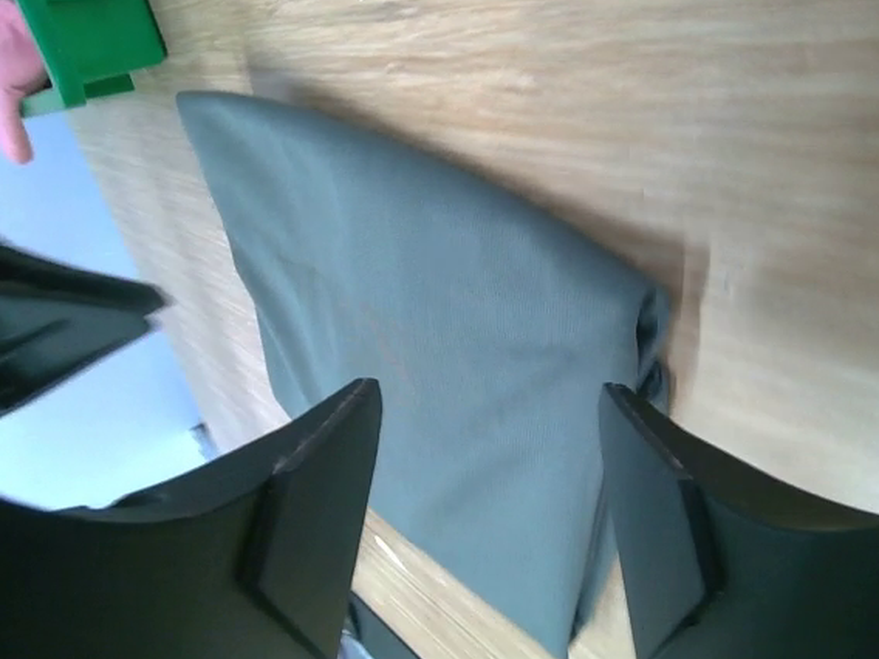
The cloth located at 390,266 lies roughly 102 mm from the fingertips.
